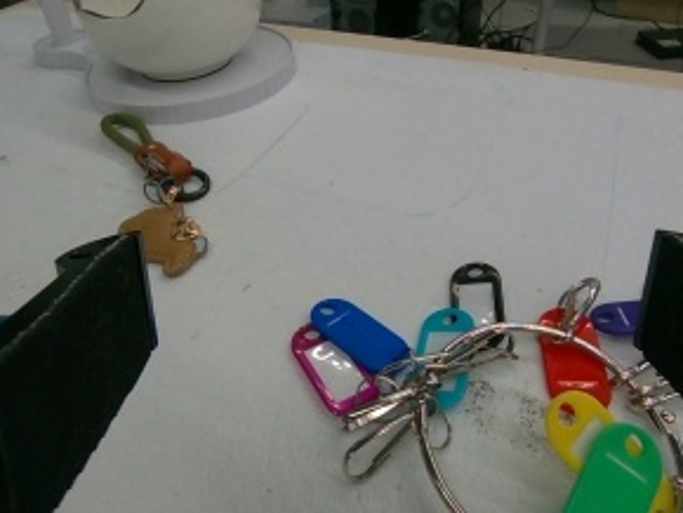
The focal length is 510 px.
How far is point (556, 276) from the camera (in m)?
0.232
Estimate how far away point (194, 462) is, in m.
0.177
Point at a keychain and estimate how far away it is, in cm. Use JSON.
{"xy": [170, 231], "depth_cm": 26.2}
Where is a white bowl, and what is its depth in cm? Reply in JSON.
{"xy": [168, 1], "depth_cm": 32.4}
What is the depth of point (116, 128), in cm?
36.2
